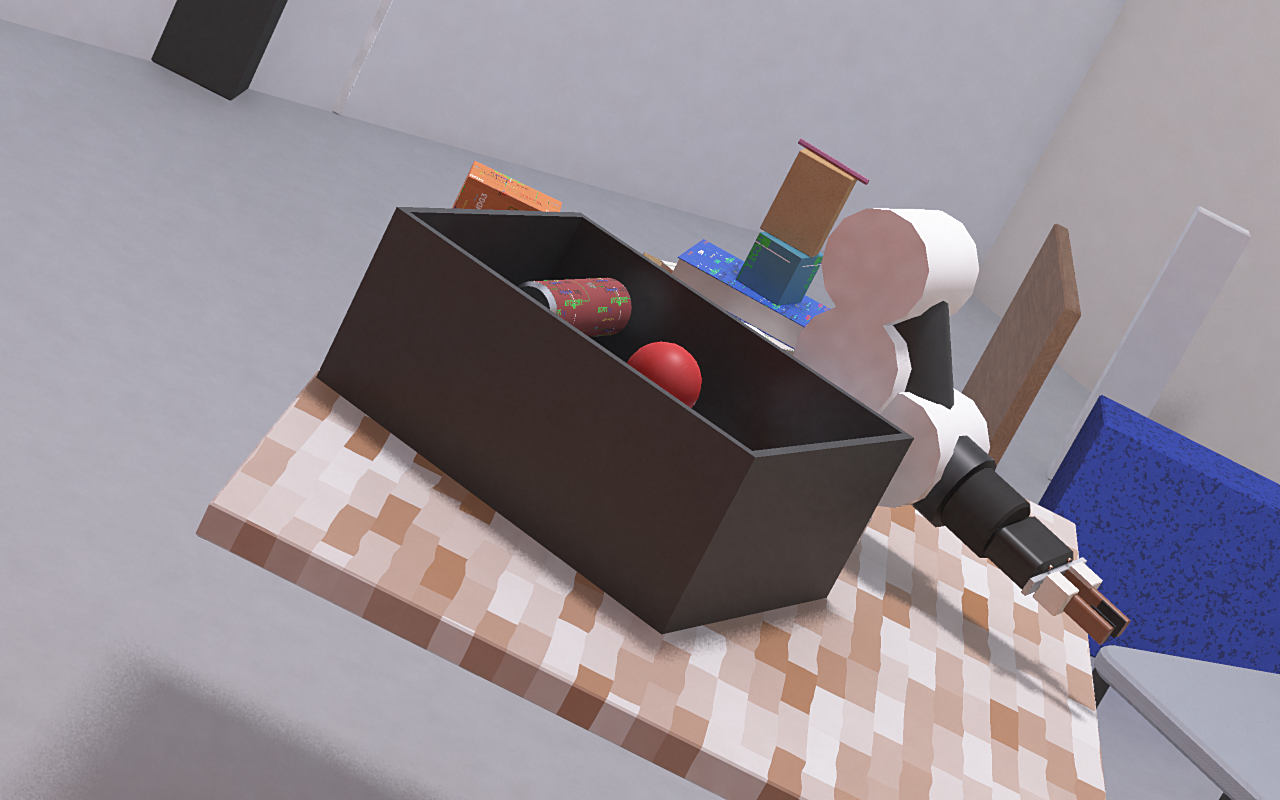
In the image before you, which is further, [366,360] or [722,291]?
[722,291]

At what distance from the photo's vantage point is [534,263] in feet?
8.784

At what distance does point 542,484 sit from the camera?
7.841ft

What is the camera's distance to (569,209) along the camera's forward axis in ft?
20.173

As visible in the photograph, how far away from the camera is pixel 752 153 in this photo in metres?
6.612

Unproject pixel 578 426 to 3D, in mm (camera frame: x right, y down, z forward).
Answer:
(-51, 22, 2370)

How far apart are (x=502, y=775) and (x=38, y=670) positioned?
0.618 m

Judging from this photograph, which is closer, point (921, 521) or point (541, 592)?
point (541, 592)

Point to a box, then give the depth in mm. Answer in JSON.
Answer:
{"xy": [778, 270], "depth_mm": 2890}

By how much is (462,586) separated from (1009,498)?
637 mm

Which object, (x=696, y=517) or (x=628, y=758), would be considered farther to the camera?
(x=628, y=758)

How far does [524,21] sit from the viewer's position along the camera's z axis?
610.2cm

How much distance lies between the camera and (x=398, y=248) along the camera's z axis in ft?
8.048

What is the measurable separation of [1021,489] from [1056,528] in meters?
2.705

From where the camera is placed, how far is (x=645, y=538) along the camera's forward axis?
7.684ft

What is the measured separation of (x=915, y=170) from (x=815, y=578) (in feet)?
14.560

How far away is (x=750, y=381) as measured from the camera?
2.618 m

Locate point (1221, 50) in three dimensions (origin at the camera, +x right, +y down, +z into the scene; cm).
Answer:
(135.3, -81.3, 671.2)
